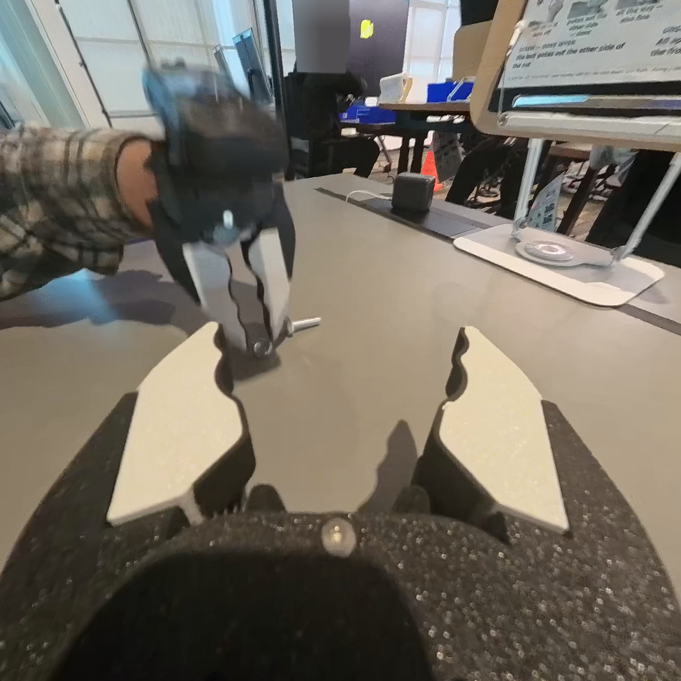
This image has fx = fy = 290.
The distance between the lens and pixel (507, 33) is 0.338 m.
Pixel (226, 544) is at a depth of 0.048 m.
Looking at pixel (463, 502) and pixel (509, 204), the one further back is pixel (509, 204).
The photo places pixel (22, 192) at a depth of 0.217 m.
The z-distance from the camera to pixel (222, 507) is 0.069 m.
